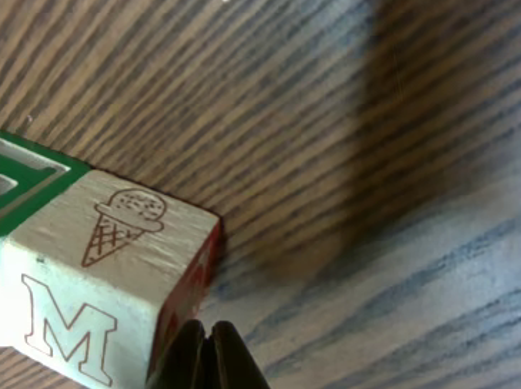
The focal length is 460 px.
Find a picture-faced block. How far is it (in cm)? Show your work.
Pixel: (113, 247)
Edge pixels: (54, 368), (144, 188)
Size in the image = sqrt((144 - 54)**2 + (368 - 188)**2) = 201 px
True size ~ 3.9 cm
Distance = focal length * true size / size in the image = 460 * 3.9 / 201 = 8.9 cm
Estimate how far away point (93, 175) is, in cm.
10.1
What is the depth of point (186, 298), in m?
0.088
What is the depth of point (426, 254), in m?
0.084
